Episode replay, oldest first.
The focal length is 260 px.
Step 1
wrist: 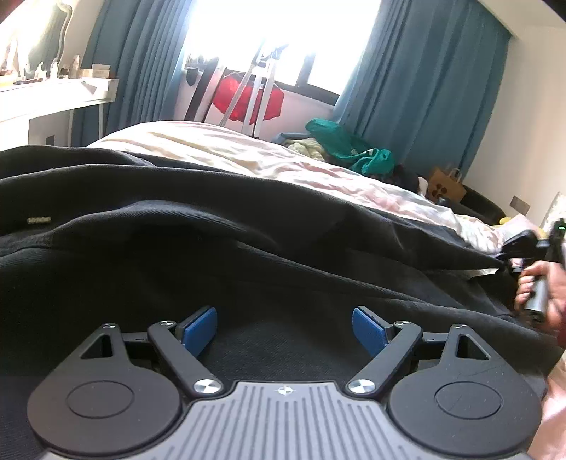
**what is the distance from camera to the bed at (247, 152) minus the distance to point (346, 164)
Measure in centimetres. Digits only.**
-92

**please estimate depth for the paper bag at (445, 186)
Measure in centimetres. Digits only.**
163

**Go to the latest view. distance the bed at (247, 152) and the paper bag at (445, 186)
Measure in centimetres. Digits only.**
163

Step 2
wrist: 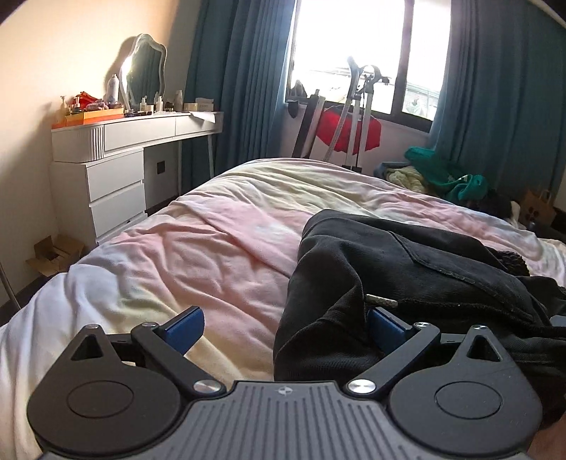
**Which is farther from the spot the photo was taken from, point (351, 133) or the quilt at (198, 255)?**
point (351, 133)

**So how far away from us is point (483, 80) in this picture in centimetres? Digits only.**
120

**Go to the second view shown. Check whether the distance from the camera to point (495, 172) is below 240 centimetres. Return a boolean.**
true

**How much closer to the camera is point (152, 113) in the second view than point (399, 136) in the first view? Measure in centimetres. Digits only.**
36

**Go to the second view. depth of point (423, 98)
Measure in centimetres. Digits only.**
162

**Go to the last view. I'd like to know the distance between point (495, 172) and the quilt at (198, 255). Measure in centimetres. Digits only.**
206

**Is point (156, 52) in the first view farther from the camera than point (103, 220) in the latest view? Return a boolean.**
true

